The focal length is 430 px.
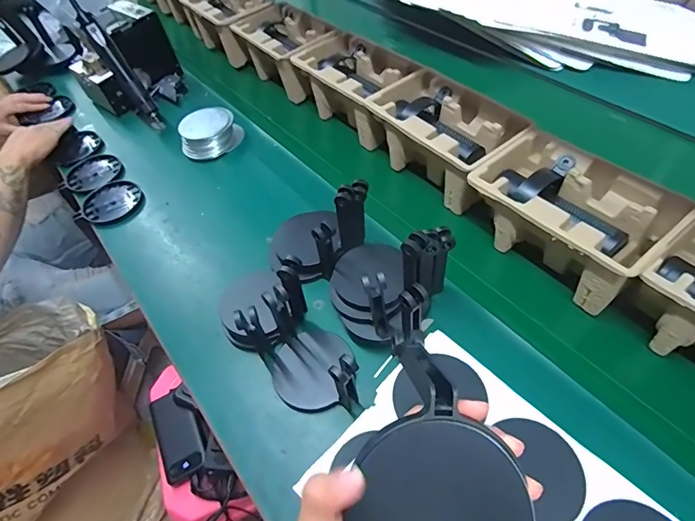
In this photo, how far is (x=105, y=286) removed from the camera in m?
0.886

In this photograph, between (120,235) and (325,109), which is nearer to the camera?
(120,235)

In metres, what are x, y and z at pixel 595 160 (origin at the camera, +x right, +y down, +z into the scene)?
(0.320, -0.130, 0.554)

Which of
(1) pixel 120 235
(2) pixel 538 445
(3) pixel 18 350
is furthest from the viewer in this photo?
(3) pixel 18 350

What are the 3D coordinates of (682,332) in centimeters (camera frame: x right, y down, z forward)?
(35.3, 7.6, 45.4)

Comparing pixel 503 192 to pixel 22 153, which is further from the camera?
pixel 22 153

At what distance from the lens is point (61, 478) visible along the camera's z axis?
772 mm

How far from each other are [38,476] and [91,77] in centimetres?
75.7

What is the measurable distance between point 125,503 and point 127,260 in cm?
63.3

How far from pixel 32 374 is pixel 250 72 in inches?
29.70

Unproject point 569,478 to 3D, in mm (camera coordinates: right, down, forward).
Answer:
(202, 198, 389)

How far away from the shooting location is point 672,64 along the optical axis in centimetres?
81.8

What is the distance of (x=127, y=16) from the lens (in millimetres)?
889

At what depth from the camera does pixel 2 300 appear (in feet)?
2.622

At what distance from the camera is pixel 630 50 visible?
84.5 centimetres

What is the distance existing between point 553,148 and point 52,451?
0.925 metres

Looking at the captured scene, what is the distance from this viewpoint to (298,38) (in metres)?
0.891

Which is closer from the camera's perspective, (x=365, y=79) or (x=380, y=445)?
(x=380, y=445)

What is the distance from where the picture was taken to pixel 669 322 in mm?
464

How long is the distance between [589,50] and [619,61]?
0.059 m

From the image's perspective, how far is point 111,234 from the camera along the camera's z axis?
708 millimetres

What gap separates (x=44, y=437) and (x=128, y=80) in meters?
0.653

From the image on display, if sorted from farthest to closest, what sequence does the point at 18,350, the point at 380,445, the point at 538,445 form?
the point at 18,350 → the point at 538,445 → the point at 380,445
